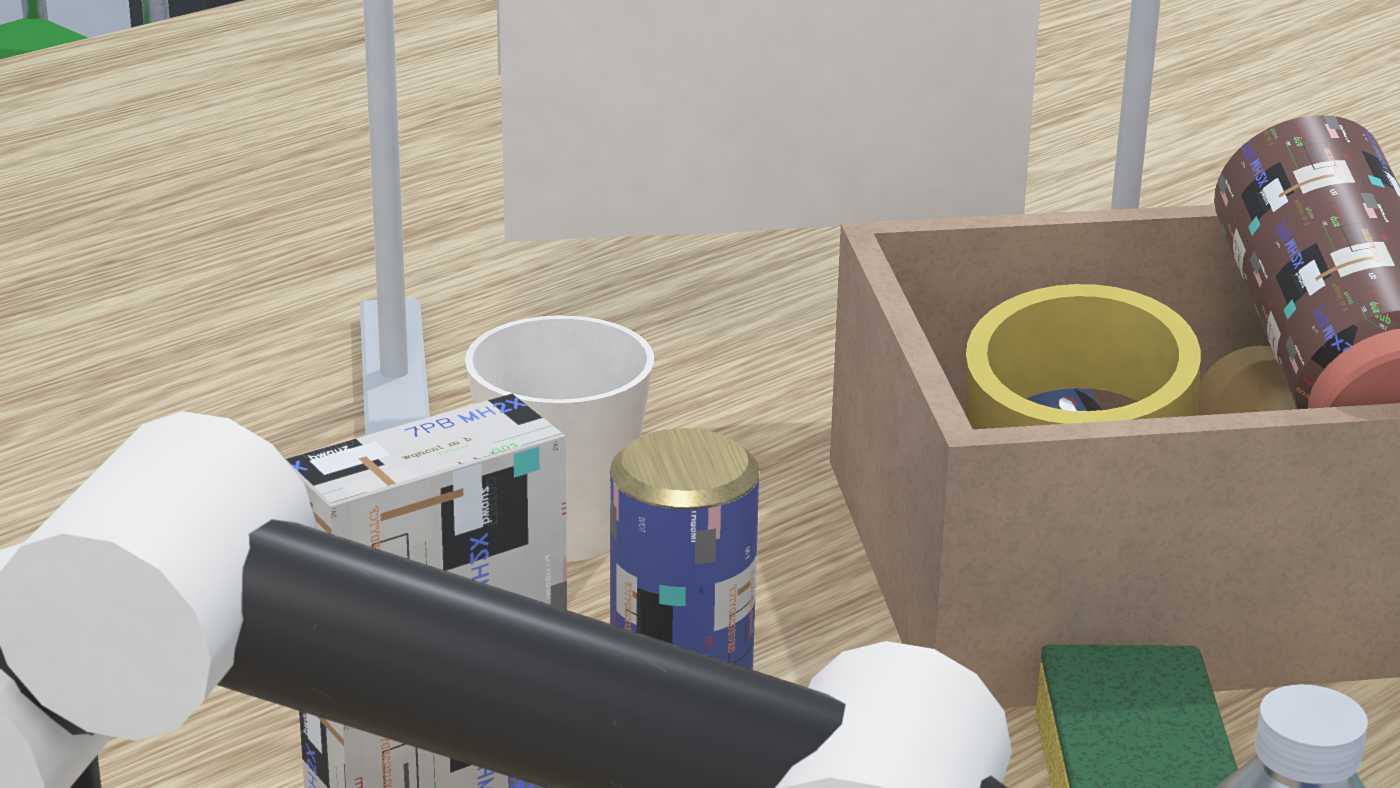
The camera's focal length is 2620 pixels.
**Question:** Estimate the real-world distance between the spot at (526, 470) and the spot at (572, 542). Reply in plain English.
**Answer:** The segment joining the spot at (526, 470) and the spot at (572, 542) has a length of 22.4cm.

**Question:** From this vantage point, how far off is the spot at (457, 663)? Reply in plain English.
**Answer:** Relative to the camera, the spot at (457, 663) sits at a depth of 66.4cm.

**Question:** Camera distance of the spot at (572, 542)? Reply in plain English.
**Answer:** The depth of the spot at (572, 542) is 111.3cm.

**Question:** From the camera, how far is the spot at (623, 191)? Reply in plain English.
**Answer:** The image puts the spot at (623, 191) at a depth of 120.0cm.

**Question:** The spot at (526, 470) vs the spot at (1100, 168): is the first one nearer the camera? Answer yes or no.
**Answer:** yes

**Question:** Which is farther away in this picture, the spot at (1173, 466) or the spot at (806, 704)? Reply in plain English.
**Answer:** Between the spot at (1173, 466) and the spot at (806, 704), the object deeper in the scene is the spot at (1173, 466).

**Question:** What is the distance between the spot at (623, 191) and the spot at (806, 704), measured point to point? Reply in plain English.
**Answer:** Going straight from the spot at (623, 191) to the spot at (806, 704) covers 54.5cm.

